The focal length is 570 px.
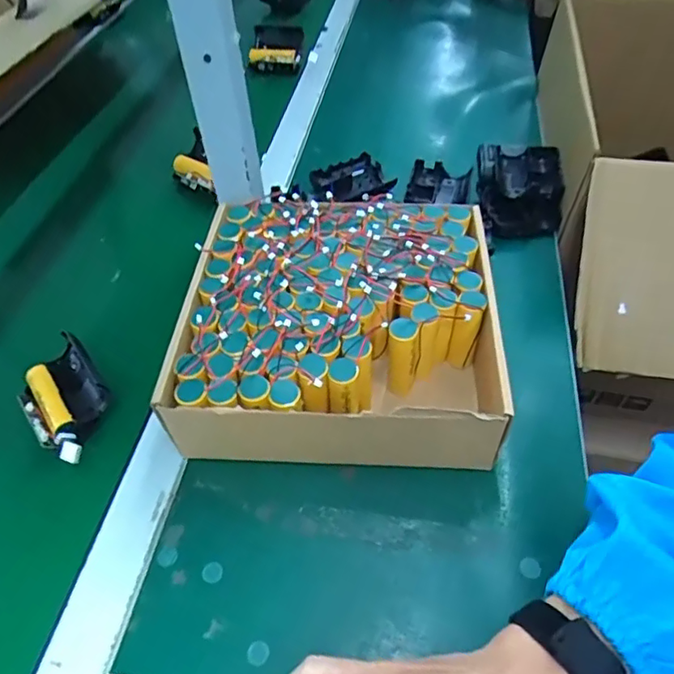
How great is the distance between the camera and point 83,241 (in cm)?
107.3

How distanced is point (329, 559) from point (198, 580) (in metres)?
0.09

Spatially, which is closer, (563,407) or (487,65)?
(563,407)

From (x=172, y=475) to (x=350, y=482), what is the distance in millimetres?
134

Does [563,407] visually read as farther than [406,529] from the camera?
Yes

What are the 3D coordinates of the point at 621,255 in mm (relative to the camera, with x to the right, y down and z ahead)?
(281, -80, 560)

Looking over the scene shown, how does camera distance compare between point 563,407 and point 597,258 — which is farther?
point 597,258

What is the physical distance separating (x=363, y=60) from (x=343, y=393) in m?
0.78

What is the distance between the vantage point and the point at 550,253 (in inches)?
22.73

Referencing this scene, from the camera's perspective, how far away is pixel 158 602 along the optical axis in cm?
37.1

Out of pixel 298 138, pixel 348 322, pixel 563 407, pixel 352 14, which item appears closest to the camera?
pixel 348 322

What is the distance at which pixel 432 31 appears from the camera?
92.2 cm

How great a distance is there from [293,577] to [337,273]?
22.7 cm

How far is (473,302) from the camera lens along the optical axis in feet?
1.41

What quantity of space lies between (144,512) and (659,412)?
67.0cm

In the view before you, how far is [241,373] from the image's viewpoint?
1.315 feet

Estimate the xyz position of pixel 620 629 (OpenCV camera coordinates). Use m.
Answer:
(0.141, 0.145, 0.282)

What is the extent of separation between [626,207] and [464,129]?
1.552 ft

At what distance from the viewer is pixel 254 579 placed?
379 millimetres

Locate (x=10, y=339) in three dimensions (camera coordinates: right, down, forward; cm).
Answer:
(-48.0, 0.4, 83.4)

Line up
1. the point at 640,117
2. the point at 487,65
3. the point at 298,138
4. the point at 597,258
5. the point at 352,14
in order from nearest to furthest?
the point at 597,258 → the point at 298,138 → the point at 487,65 → the point at 640,117 → the point at 352,14

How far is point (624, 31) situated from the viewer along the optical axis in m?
0.78

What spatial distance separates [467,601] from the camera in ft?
1.20
